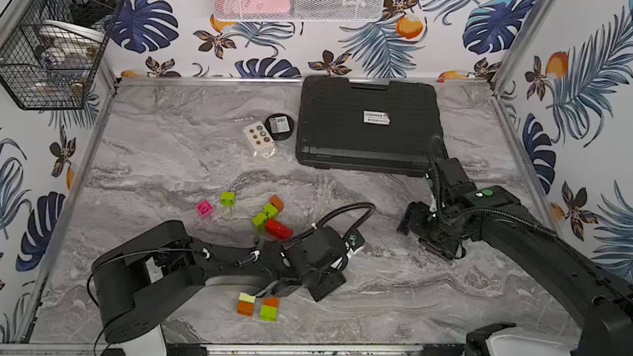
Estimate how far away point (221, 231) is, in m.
0.94
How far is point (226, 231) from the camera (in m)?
0.95
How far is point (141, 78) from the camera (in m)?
1.28
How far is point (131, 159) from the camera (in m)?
1.07
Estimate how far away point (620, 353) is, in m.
0.41
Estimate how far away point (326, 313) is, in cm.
83.0
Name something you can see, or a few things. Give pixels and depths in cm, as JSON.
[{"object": "lime green lego brick", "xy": [268, 314], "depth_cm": 80.8}, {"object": "black round tape measure", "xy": [280, 126], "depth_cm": 111.3}, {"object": "white remote control", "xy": [258, 140], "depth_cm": 105.8}, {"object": "black plastic tool case", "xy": [338, 123], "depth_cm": 105.2}, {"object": "black wire basket", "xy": [44, 50], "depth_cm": 85.7}]
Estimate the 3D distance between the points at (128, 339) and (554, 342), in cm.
55.4
